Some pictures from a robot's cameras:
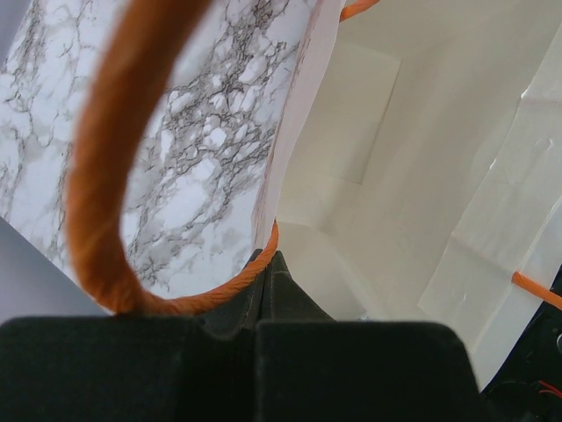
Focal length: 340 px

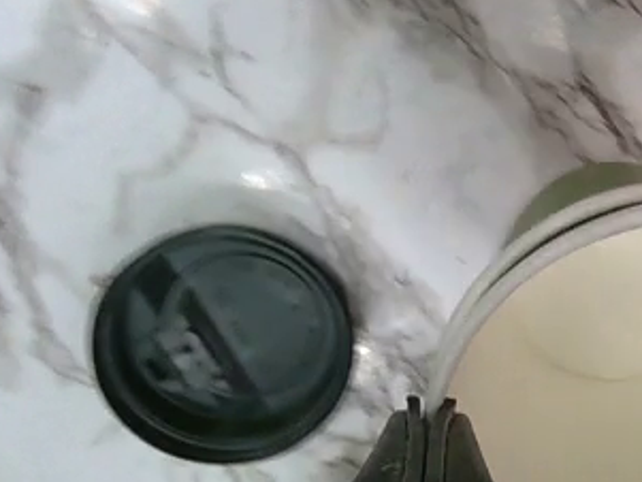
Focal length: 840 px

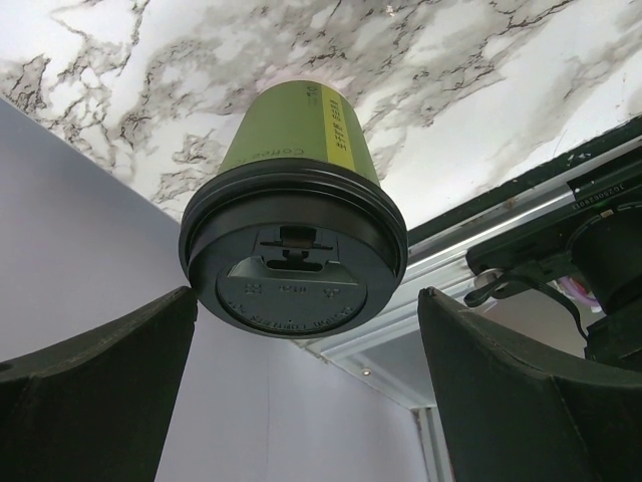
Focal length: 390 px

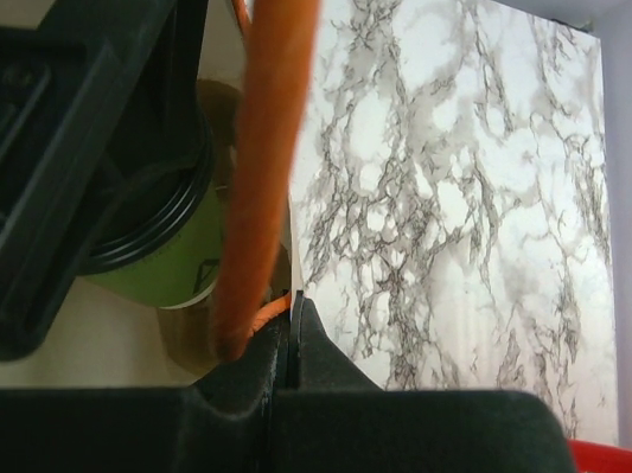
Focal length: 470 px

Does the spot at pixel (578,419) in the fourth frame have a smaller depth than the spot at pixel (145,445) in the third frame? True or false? false
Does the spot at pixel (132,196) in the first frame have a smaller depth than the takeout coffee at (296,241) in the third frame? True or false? false
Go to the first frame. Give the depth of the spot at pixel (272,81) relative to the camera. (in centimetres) 40.7 centimeters
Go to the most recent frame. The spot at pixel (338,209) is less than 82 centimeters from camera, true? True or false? true
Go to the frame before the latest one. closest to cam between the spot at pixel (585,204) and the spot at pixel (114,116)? the spot at pixel (114,116)
